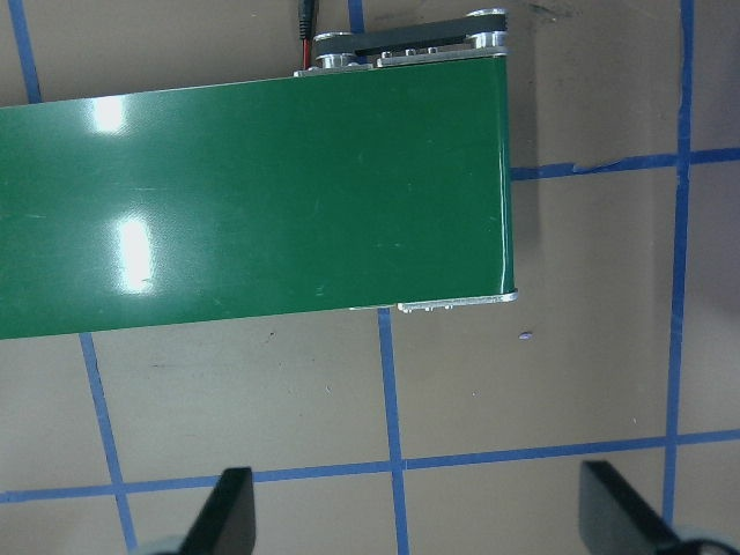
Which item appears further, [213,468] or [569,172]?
[213,468]

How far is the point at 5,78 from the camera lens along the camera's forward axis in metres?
0.39

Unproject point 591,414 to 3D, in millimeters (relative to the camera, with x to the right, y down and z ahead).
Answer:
(181, 119, 451)

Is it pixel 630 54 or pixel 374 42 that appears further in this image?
pixel 630 54

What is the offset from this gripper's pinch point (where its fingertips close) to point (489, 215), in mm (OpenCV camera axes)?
(62, -98, 185)

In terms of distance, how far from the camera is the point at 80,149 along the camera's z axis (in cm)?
33.6

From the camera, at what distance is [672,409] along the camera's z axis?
45.1cm

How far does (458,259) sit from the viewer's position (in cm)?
34.9

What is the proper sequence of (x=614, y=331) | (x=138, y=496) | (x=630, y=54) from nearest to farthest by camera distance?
(x=630, y=54) → (x=614, y=331) → (x=138, y=496)

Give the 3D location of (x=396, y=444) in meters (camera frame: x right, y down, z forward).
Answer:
(0.016, 0.146, 0.456)

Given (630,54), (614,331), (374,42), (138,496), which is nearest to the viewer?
(374,42)

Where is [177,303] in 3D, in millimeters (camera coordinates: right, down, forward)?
(-133, 20, 355)

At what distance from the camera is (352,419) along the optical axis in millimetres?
450

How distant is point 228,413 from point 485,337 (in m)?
0.22

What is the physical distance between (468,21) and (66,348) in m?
0.39

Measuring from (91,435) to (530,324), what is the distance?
1.241 feet

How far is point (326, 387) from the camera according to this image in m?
0.44

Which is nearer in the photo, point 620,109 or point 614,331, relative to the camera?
point 620,109

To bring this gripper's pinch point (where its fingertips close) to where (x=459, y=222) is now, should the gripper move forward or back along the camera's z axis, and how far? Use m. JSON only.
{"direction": "forward", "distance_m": 0.186}

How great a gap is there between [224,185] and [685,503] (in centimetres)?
47.1

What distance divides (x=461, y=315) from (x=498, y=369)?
57 mm

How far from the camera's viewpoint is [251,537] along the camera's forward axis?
141mm

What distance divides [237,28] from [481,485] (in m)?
0.41

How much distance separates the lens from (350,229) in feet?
1.14

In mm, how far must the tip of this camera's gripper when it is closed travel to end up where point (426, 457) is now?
316

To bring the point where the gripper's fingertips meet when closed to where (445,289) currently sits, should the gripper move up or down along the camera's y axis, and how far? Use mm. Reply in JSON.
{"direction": "up", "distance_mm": 50}

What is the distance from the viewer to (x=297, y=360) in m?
0.44
